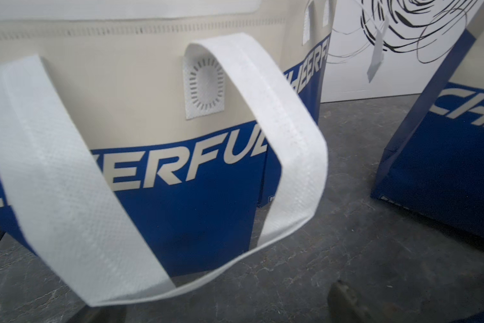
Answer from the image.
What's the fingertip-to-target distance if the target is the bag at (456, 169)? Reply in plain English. Something like 308mm.
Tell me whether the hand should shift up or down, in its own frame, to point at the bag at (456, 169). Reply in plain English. In the gripper's own frame, pointing straight at the bag at (456, 169) requires the gripper to move down.
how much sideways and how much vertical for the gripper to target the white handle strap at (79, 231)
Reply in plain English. Move the gripper 50mm to the left and 37mm up.
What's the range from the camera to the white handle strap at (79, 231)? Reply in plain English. 74mm.
